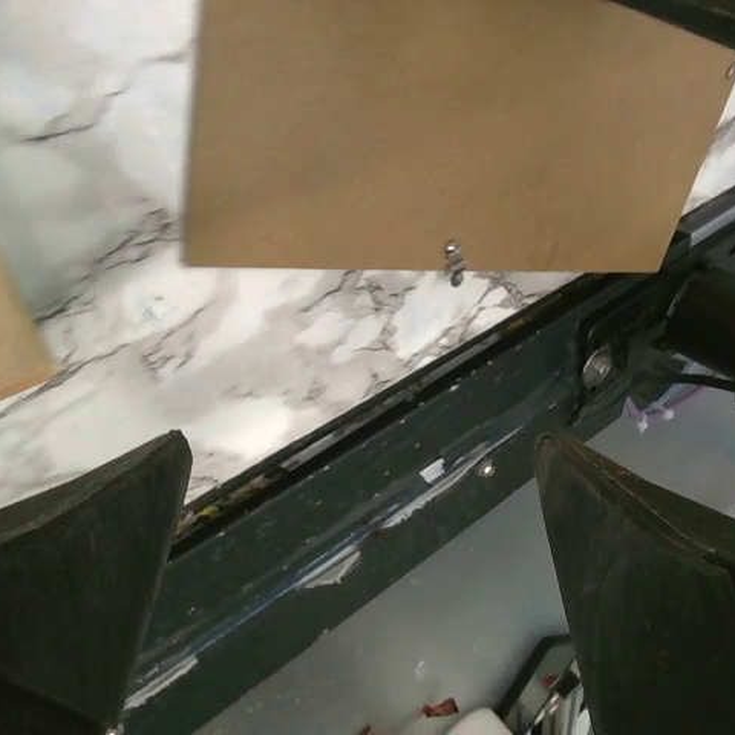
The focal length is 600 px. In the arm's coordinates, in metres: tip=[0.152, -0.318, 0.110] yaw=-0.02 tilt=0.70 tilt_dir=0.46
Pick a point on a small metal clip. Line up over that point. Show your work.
Small metal clip: at (454, 251)
Spot straight below the gripper: (212, 312)
Offset right in the picture ≈ 0.110 m
Offset up in the picture ≈ -0.001 m
Picture right, in the arm's axes = (cos(yaw), sin(yaw)) = (cos(-0.02), sin(-0.02)) = (1.000, -0.020)
Picture up, in the arm's axes = (-sin(yaw), cos(yaw)) = (0.020, 1.000)
Move = offset right × picture right + offset up × picture up = 0.110 × (1.000, -0.020) + (-0.001) × (0.020, 1.000) = (0.110, -0.003) m
New position = tip + move = (0.152, -0.318) + (0.110, -0.003) = (0.262, -0.321) m
Length of the move = √(0.110² + (-0.003)²) = 0.110 m
Already lined up (within 0.02 m)? 0.110 ≥ 0.02, so no
